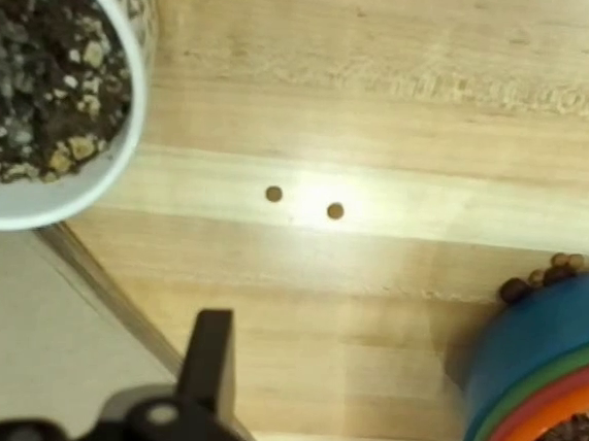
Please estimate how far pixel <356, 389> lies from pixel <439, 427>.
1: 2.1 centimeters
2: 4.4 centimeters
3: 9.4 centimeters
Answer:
2
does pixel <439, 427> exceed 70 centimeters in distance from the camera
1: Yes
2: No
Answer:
2
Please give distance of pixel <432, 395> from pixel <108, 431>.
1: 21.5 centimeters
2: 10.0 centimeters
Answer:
1
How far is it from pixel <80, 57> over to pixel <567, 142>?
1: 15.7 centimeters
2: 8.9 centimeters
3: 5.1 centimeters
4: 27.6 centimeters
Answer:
1
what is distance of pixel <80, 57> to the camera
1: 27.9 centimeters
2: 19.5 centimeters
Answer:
2
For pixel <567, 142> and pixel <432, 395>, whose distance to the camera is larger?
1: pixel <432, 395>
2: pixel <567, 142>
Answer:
1
